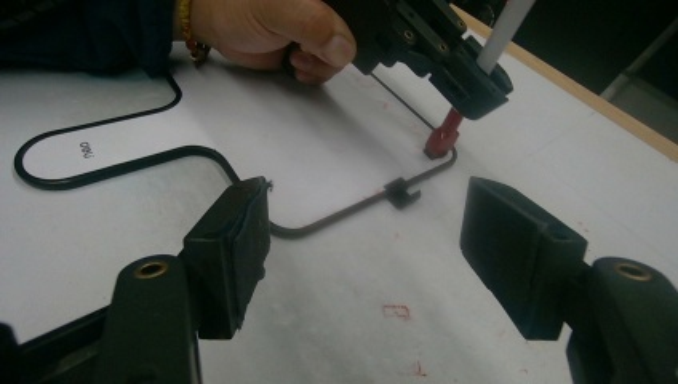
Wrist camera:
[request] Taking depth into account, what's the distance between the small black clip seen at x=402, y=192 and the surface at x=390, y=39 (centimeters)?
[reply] That's roughly 9.0 cm.
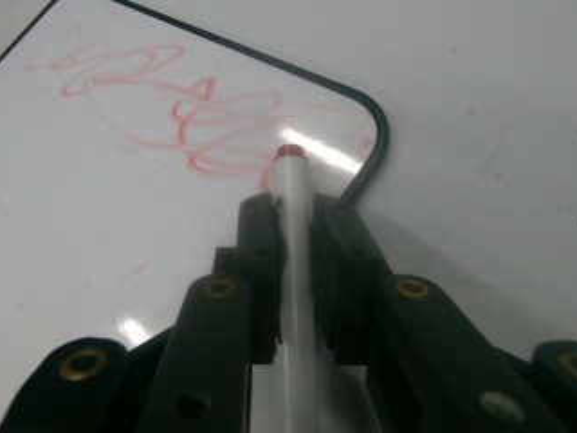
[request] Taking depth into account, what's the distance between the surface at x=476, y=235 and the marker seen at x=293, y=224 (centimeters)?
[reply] That's roughly 5.1 cm.
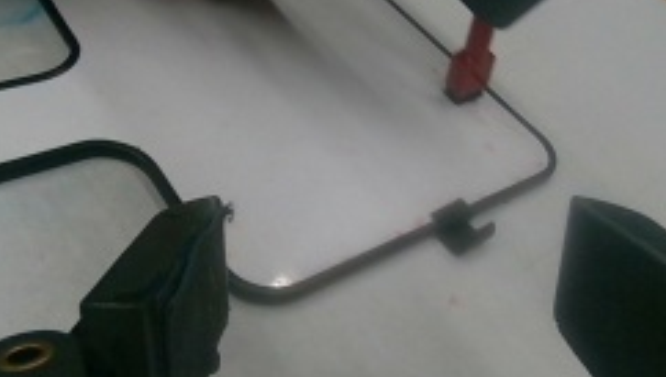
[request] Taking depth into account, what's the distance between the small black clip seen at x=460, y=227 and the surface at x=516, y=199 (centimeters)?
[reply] That's roughly 3.7 cm.
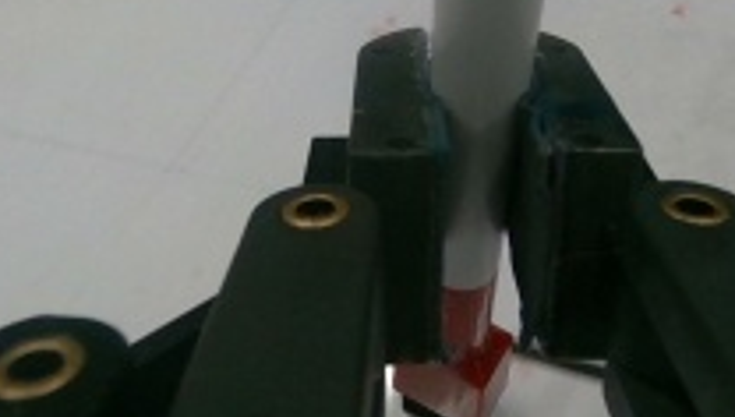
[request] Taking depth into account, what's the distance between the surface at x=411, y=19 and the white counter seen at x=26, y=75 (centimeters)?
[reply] That's roughly 11.6 cm.
